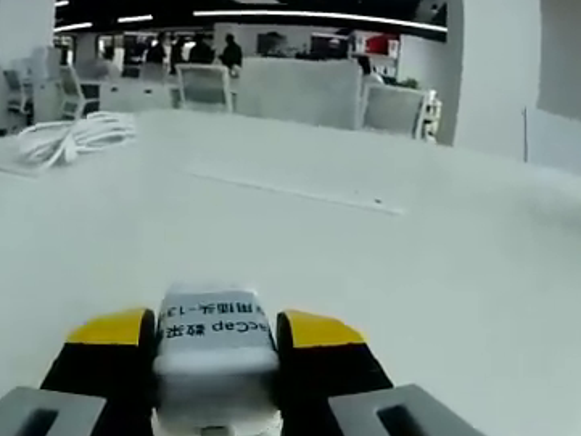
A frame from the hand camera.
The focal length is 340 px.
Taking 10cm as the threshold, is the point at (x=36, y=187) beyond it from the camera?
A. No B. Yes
B.
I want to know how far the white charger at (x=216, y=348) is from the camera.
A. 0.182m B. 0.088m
B.
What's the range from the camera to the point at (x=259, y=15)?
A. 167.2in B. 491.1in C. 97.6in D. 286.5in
A.
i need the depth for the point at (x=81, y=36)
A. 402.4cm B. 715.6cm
A.
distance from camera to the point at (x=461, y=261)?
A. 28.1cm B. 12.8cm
A.
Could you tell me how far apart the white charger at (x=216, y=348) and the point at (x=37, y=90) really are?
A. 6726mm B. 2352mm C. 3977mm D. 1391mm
C.
